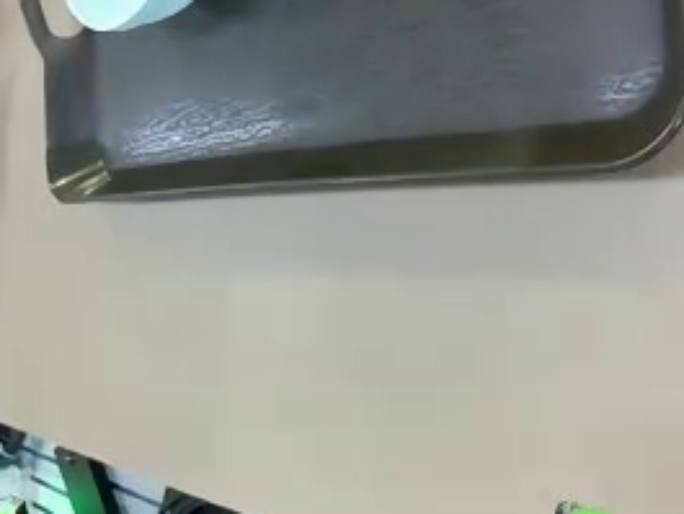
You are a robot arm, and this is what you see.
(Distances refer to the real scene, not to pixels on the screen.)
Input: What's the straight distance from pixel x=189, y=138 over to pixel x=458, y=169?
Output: 7.2 in
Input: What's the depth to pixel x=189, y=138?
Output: 18.4 in
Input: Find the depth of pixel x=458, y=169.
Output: 13.0 in
